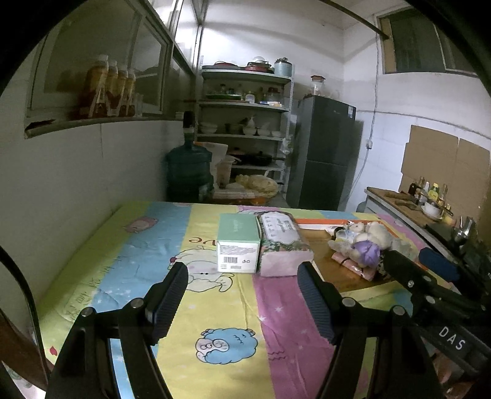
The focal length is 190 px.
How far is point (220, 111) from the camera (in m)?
1.952
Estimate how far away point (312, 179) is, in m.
1.980
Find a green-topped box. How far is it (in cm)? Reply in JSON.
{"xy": [239, 236], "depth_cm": 28.5}
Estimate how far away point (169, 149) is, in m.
1.040
